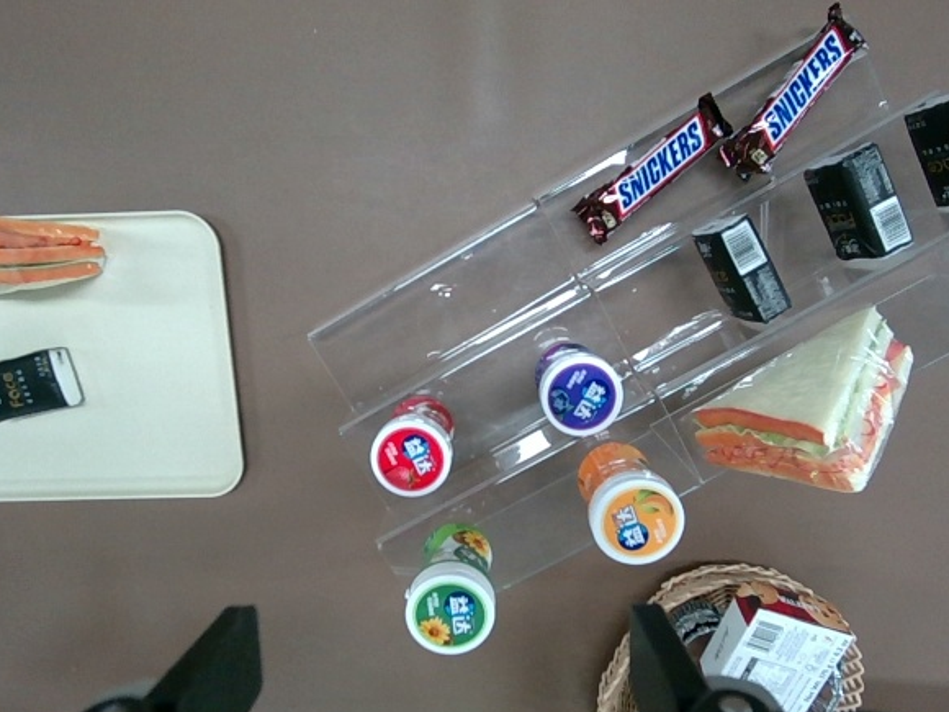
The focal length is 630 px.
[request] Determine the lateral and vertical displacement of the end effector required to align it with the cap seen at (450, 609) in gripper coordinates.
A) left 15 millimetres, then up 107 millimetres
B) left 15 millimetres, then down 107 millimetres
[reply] B
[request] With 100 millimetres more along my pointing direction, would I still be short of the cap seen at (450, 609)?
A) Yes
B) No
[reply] A
